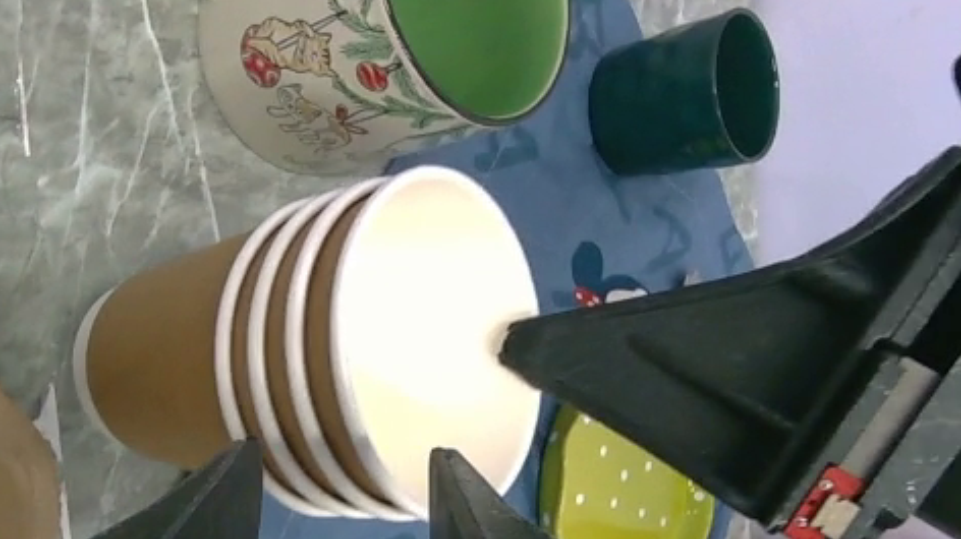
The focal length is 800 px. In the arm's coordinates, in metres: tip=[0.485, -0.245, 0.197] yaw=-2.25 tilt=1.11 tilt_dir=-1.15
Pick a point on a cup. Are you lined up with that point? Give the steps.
Cup: pixel (387, 27)
Spot straight below the gripper: (20, 432)
Offset right in the image: about 0.068 m
Offset up in the image: about 0.129 m
Image right, in the arm's axes = (cos(yaw), sin(yaw)) = (cos(-2.25), sin(-2.25)) = (-0.628, -0.778)
Image up, in the arm's axes = (-sin(yaw), cos(yaw)) = (0.778, -0.628)
Move = offset right * image right + offset up * image up = 0.068 * (-0.628, -0.778) + 0.129 * (0.778, -0.628) = (0.058, -0.134) m
New position = tip + move = (0.485, -0.245) + (0.058, -0.134) = (0.543, -0.379) m
Distance to move = sqrt(0.058^2 + (-0.134)^2) = 0.146 m
Lined up (within 0.02 m)? 0.146 >= 0.02, so no
